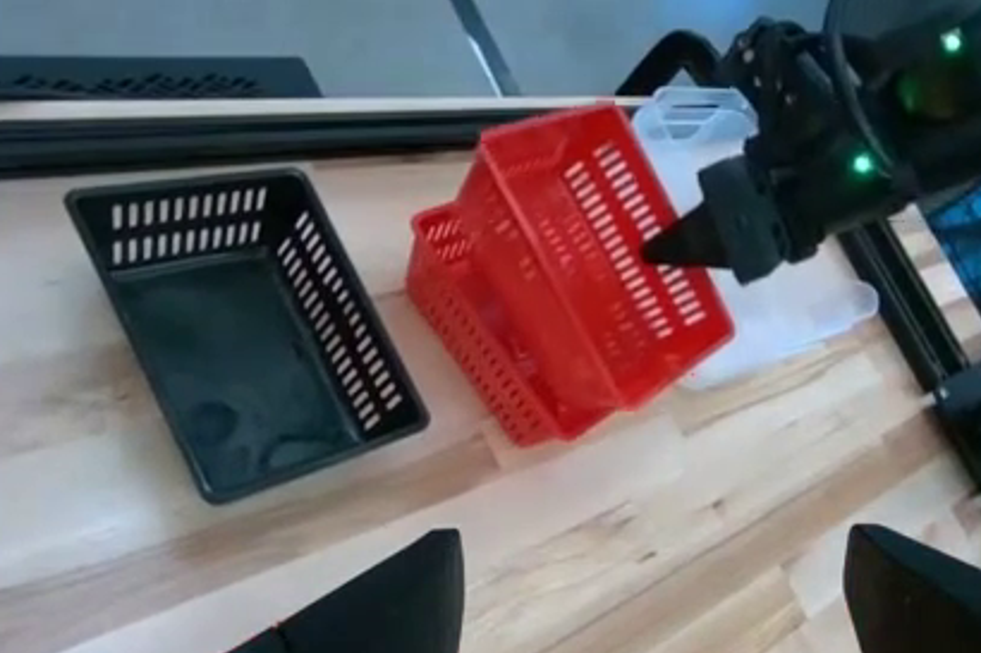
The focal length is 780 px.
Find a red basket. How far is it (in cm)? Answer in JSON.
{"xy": [620, 321], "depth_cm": 49.0}
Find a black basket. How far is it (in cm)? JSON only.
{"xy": [271, 362], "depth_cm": 41.3}
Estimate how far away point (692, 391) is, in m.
0.583
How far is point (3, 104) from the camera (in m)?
0.387
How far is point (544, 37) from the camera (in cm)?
211.6
